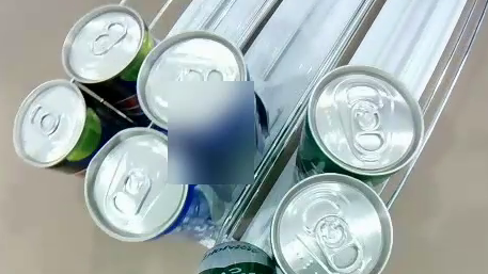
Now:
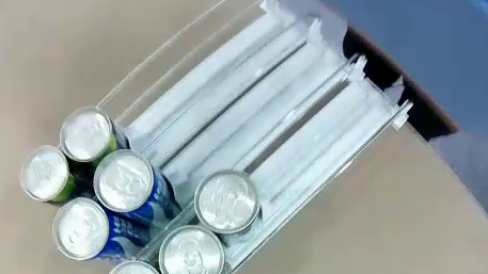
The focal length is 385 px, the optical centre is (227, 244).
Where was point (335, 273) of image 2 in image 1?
[486, 180]
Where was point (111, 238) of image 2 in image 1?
[196, 185]
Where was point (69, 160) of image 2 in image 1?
[85, 87]
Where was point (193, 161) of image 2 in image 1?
[262, 71]
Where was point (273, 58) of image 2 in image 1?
out of view
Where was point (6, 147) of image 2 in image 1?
out of view
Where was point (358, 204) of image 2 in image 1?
[483, 86]
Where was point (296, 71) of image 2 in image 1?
out of view
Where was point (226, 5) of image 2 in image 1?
out of view
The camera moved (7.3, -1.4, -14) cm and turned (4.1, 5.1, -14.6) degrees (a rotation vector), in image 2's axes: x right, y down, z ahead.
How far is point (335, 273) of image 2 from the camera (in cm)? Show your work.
Same point in image 1: (486, 180)
Lens distortion: too large to triangulate
Estimated depth ≈ 43.1 cm
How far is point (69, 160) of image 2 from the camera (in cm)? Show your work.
Same point in image 1: (85, 87)
Lens distortion: too large to triangulate
Estimated depth ≈ 33.5 cm
